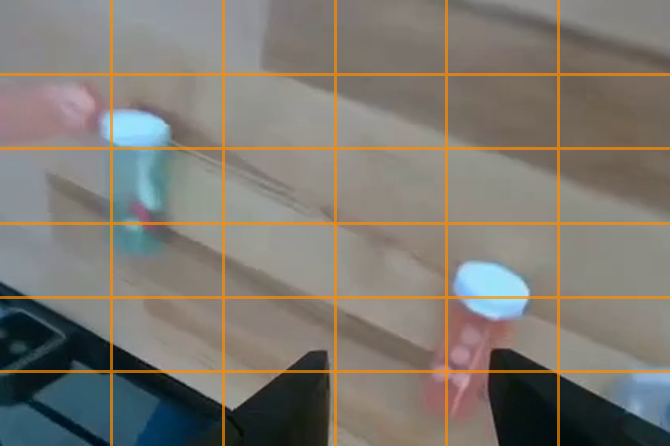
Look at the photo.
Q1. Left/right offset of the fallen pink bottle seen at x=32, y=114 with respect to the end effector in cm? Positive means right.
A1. -15.1

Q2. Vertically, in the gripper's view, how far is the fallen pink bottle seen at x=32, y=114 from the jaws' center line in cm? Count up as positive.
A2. 4.7

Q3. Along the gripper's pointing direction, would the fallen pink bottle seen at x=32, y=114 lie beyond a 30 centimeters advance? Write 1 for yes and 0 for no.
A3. 0

